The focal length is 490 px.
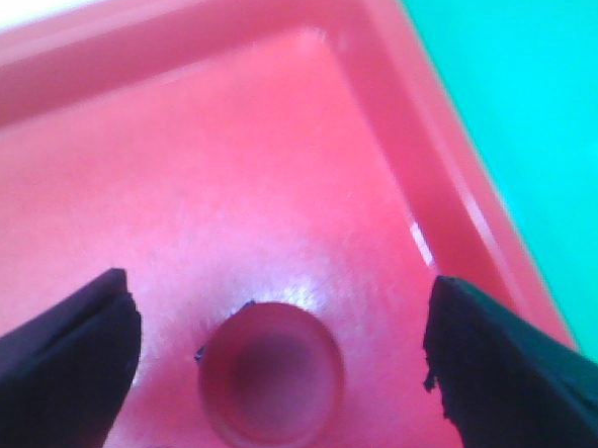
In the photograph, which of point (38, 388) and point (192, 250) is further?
point (192, 250)

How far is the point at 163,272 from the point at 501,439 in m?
0.14

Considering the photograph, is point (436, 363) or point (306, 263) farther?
point (306, 263)

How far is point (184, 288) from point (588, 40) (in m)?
0.23

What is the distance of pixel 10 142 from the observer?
0.654ft

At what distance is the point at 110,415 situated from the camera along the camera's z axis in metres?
0.10

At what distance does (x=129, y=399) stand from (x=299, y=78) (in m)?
0.15

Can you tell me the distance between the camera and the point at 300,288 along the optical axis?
20.6 cm

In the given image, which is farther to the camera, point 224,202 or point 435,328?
point 224,202

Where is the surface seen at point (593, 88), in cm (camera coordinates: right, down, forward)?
(14.5, -6.7, 24.6)

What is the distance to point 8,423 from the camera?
6.6 cm

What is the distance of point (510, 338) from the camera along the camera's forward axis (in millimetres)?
82

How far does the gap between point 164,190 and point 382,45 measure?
10.9cm

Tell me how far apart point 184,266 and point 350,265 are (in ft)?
0.23

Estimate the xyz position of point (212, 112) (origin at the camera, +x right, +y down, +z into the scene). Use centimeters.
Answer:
(-3.8, -4.9, 21.4)

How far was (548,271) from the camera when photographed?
224 millimetres

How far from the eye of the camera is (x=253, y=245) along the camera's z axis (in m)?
0.21

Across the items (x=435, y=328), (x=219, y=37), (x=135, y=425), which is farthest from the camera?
(x=219, y=37)

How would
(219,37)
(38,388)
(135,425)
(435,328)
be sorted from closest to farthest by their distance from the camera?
1. (38,388)
2. (435,328)
3. (135,425)
4. (219,37)

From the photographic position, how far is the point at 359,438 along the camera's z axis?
0.20 meters

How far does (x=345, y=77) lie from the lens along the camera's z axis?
225 millimetres

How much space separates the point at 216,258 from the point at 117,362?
0.11 metres

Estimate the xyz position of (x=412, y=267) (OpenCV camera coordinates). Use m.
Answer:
(0.048, 0.018, 0.214)
